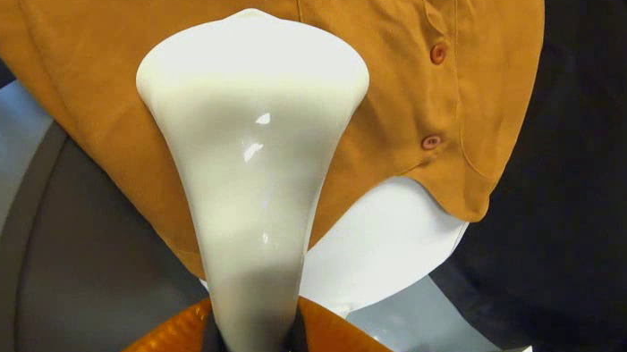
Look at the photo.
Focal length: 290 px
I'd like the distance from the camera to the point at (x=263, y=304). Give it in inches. 4.0 in.
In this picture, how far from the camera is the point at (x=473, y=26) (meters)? 0.163 m.
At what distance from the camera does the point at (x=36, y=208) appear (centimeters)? 9.6 cm.
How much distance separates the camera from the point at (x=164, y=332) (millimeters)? 88 mm.
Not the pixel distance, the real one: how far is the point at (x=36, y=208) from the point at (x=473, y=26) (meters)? 0.303 m.
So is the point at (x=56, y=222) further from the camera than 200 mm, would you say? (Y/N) N.
